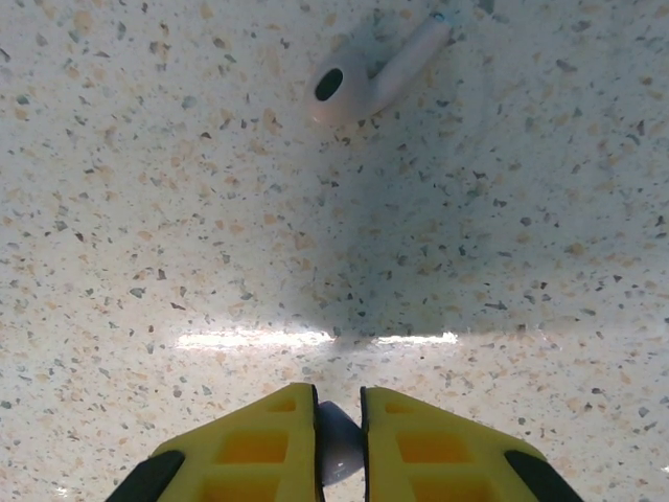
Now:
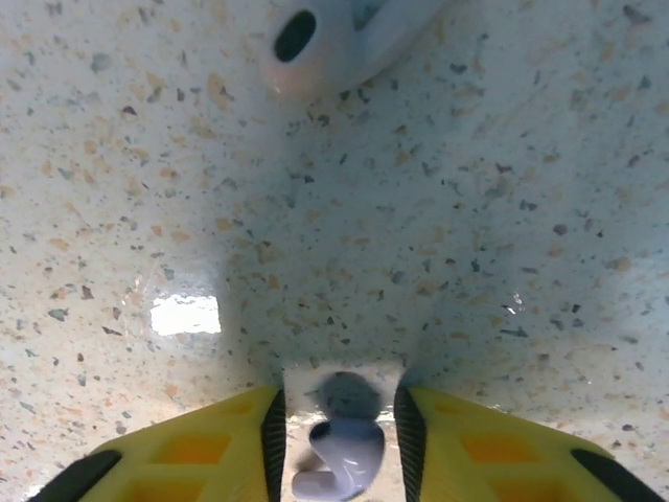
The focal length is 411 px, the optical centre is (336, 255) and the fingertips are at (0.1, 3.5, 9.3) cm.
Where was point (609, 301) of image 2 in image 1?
[570, 279]
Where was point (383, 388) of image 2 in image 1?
[392, 354]
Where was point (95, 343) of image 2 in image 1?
[164, 316]
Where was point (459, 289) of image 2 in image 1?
[450, 269]
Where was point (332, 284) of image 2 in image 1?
[352, 267]
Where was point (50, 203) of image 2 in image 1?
[142, 204]
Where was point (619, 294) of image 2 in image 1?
[577, 273]
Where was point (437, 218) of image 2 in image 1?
[431, 213]
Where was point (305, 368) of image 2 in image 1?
[330, 337]
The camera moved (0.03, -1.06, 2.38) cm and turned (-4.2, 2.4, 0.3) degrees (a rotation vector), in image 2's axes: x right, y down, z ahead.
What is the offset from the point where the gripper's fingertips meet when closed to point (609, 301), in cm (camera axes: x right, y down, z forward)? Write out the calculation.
Same point in image 1: (570, 279)
Lens distortion: small
With the camera's turn undone = (570, 279) rotated by (4.2, -2.4, -0.3) degrees = (547, 247)
Disparity in x = 547 - 609 = -62 px
Pixels from centre = 547 - 336 = 211 px
Depth = (focal length * move right - pixels from centre * move ahead) / disparity = (411 * 0.03 - 211 * 2.38) / (-62) = (12.33 - 502.18) / (-62) = -489.85 / (-62) = 7.9 cm
Right of the camera = (x - centre x) * depth / focal length = (609 - 336) * 7.9 / 411 = 5.2 cm
Down from the camera = (y - centre y) * depth / focal length = (301 - 255) * 7.9 / 411 = 0.9 cm
Offset = (right, down, depth) - fingertips = (5.2, 0.9, 7.9) - (0.1, 3.5, 9.3) = (5.1, -2.6, -1.4) cm
Between the fingers? no
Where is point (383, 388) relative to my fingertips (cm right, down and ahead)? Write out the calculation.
Same point in image 1: (392, 354)
Lens distortion: small
With the camera's turn undone = (392, 354) rotated by (4.2, -2.4, -0.3) degrees = (374, 322)
Disparity in y = 322 - 388 = -66 px
Pixels from centre = 322 - 255 = 67 px
Depth = (focal length * move down - pixels from centre * move ahead) / disparity = (411 * (-1.06) - 67 * 2.38) / (-66) = (-435.66 - 159.46) / (-66) = -595.12 / (-66) = 9.0 cm
Right of the camera = (x - centre x) * depth / focal length = (383 - 336) * 9.0 / 411 = 1.0 cm
Down from the camera = (y - centre y) * depth / focal length = (388 - 255) * 9.0 / 411 = 2.9 cm
Offset = (right, down, depth) - fingertips = (1.0, 2.9, 9.0) - (0.1, 3.5, 9.3) = (0.9, -0.6, -0.3) cm
Between the fingers? yes
